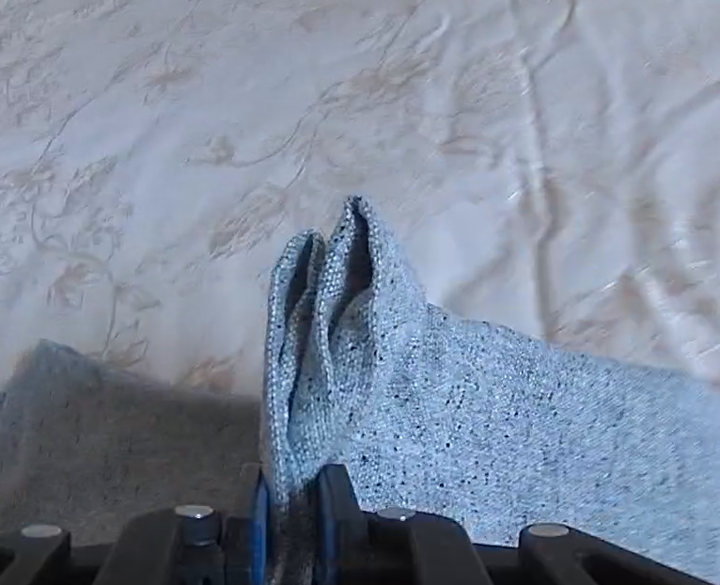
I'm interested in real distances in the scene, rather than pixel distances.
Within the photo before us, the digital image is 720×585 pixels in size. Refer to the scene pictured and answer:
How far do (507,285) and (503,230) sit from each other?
0.123 ft

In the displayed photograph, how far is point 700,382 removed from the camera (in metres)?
0.309

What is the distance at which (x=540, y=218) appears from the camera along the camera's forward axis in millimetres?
398

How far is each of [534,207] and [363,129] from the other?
146mm

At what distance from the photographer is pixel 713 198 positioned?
0.365 meters

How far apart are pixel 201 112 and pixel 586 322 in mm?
375

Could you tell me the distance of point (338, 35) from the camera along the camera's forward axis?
0.568 meters

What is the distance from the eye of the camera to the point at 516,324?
367 mm

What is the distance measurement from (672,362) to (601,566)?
10.78 inches

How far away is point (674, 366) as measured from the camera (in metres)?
0.323

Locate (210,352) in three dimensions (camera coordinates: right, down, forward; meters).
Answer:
(-0.093, 0.037, 0.426)

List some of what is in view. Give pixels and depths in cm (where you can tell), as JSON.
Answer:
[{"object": "pants", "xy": [463, 407]}, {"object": "floral cream bedspread", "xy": [463, 23], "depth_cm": 51.8}]

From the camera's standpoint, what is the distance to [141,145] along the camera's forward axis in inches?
22.88

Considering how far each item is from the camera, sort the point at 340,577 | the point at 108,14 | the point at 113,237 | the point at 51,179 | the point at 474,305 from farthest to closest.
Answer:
the point at 108,14 > the point at 51,179 > the point at 113,237 > the point at 474,305 > the point at 340,577

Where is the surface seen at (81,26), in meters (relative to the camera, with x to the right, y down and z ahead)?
(-0.352, -0.345, 0.804)

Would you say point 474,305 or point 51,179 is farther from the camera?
point 51,179

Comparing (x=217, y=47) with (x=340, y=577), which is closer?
(x=340, y=577)

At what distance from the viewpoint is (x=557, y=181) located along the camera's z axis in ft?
1.338
